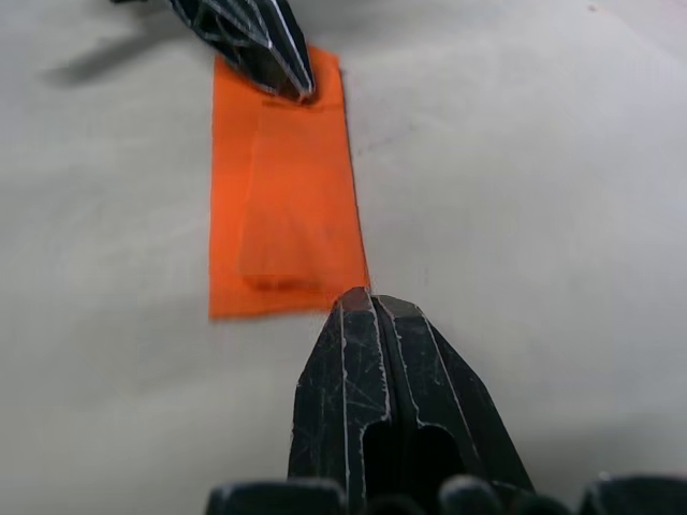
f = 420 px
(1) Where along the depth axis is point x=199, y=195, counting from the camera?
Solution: 11.7 centimetres
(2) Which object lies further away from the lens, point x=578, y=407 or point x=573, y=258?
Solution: Point x=573, y=258
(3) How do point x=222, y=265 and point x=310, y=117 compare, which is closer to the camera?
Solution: Point x=222, y=265
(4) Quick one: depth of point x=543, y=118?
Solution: 13.6 centimetres
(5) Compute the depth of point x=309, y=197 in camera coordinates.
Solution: 11.6 centimetres
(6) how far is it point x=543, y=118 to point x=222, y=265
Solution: 11.1 centimetres
